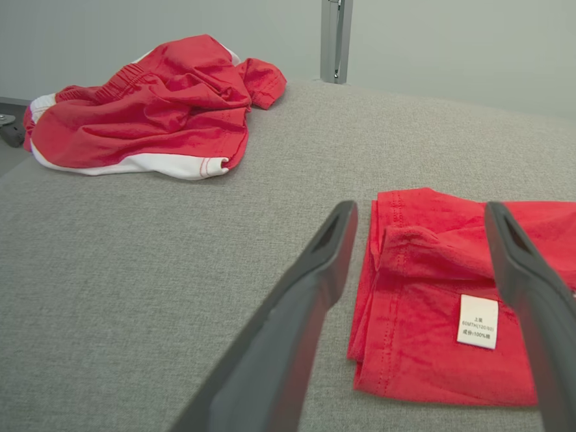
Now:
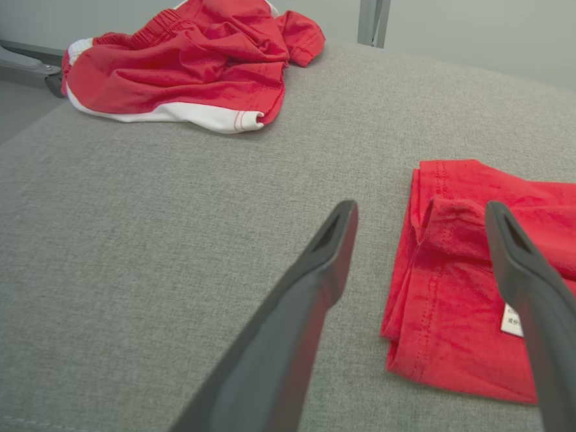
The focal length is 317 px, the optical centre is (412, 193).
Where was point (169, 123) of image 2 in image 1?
[136, 173]
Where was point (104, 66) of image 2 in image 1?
[69, 122]
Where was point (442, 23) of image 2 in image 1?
[400, 55]
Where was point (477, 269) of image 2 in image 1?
[433, 287]
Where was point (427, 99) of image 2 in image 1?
[384, 132]
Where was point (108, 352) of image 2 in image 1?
[87, 399]
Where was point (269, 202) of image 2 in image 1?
[237, 242]
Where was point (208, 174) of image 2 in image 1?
[176, 220]
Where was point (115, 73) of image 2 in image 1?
[81, 129]
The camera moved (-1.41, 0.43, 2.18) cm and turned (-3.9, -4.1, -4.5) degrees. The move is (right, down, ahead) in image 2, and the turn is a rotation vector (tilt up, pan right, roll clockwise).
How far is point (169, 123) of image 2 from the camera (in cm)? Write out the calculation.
Same point in image 1: (136, 173)
Lens distortion: too large to triangulate
Estimated depth ≈ 23.6 cm
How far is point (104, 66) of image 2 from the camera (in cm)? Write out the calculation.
Same point in image 1: (69, 122)
Lens distortion: too large to triangulate
Estimated depth ≈ 24.2 cm
